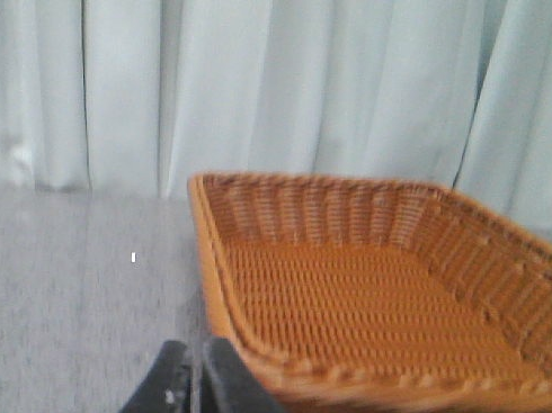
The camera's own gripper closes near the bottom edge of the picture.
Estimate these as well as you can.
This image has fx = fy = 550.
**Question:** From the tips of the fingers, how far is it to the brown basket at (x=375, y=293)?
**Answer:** 32.8 cm

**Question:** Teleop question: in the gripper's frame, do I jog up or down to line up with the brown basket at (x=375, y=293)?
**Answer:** down

